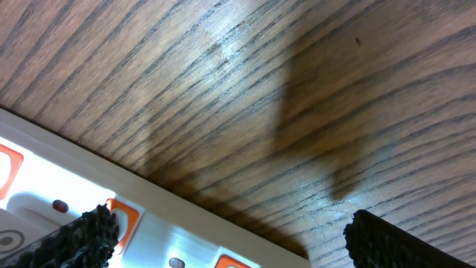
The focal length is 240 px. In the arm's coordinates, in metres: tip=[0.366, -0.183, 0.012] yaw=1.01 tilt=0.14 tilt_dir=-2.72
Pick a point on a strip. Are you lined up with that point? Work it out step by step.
Strip: at (187, 234)
Going straight down, the gripper lands at: (240, 193)
Error right in the picture ≈ -0.020 m
Error up in the picture ≈ -0.010 m
Picture right, in the arm's axes = (cos(yaw), sin(yaw)) = (cos(1.01), sin(1.01)) = (0.532, 0.847)
Picture up, in the arm's axes = (-sin(yaw), cos(yaw)) = (-0.847, 0.532)
Move = error right × picture right + error up × picture up = -0.020 × (0.532, 0.847) + (-0.010) × (-0.847, 0.532) = (-0.002, -0.022) m
New position = tip + move = (0.366, -0.183) + (-0.002, -0.022) = (0.364, -0.205) m
Distance to move = √((-0.002)² + (-0.022)²) = 0.022 m
Lined up (within 0.02 m)? 0.022 ≥ 0.02, so no
